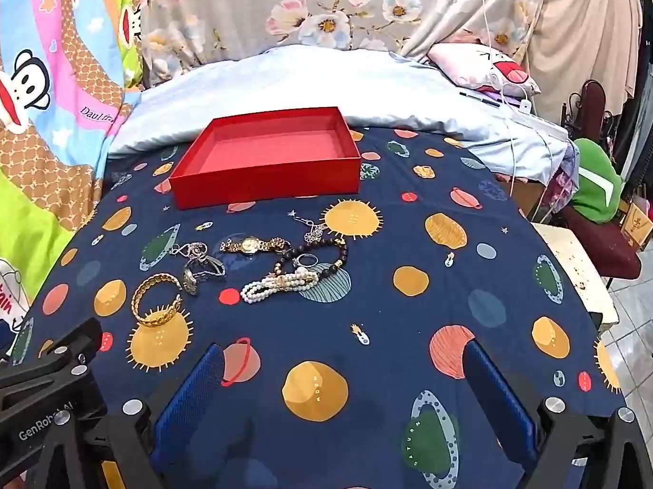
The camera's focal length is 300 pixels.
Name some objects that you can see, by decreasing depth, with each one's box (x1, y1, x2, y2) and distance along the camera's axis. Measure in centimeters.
pink pillow: [428, 43, 541, 98]; 82.0 cm
light blue blanket: [110, 45, 575, 185]; 69.7 cm
red box: [170, 108, 361, 209]; 44.2 cm
silver necklace: [287, 210, 325, 244]; 31.2 cm
gold wristwatch: [220, 236, 289, 255]; 29.1 cm
black bead bracelet: [274, 238, 348, 280]; 28.8 cm
white pearl bracelet: [241, 266, 319, 303]; 26.0 cm
gold bracelet: [131, 273, 182, 327]; 23.3 cm

